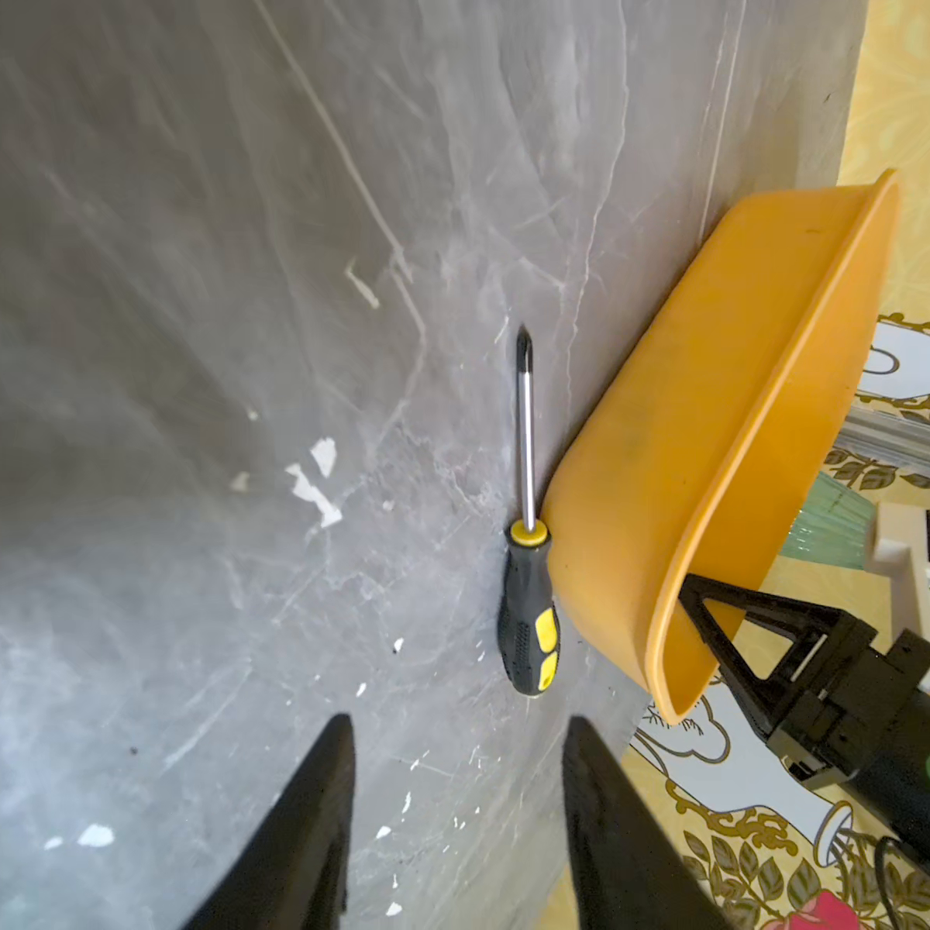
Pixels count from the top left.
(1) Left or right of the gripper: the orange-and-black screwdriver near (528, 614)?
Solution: right
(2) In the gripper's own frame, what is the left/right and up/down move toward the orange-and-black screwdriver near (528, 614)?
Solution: 32 mm right; 69 mm down
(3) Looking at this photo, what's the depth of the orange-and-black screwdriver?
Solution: about 220 mm
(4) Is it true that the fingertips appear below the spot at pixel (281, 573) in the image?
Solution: yes
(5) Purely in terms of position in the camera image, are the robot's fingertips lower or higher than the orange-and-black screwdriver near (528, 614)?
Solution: lower
